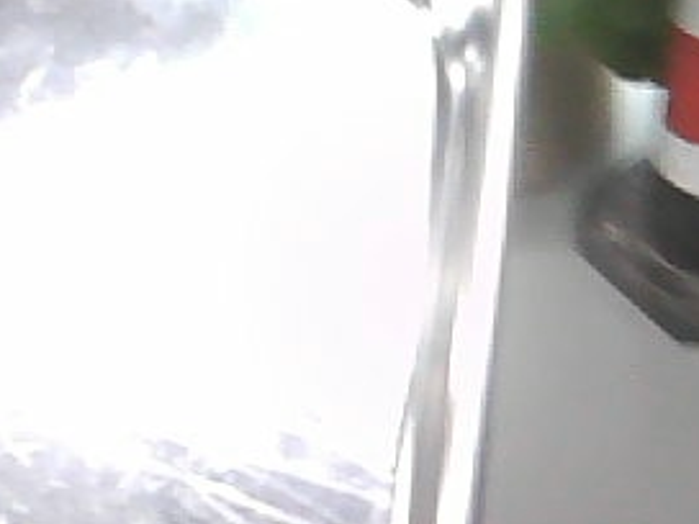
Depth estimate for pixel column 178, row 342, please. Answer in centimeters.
19.3

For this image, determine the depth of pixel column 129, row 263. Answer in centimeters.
20.2

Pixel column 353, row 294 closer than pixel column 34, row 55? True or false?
true

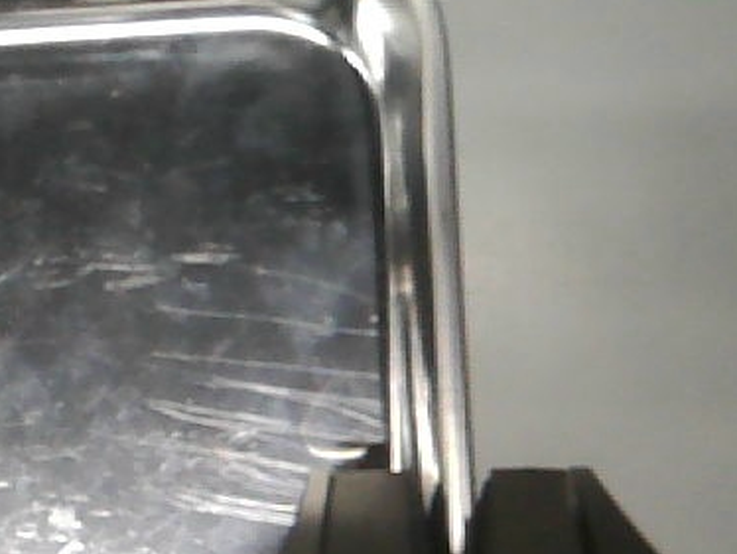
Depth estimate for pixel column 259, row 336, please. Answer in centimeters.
15.8

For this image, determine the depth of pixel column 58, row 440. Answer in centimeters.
15.7

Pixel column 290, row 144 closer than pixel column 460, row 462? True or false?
false

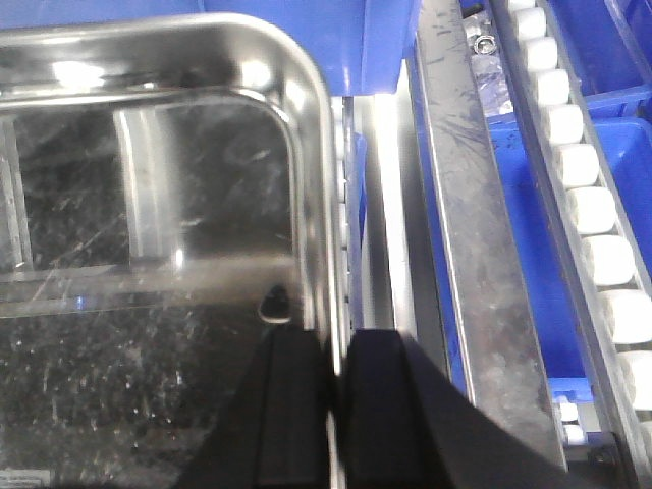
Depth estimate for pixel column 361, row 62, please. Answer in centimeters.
35.0

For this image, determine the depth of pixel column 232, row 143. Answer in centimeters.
17.9

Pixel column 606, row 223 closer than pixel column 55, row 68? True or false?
false

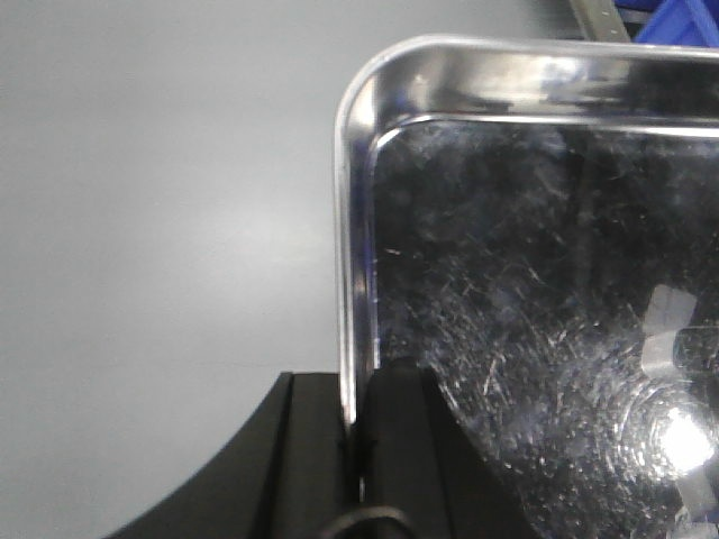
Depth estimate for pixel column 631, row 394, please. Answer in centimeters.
14.6

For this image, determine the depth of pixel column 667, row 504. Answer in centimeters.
14.4

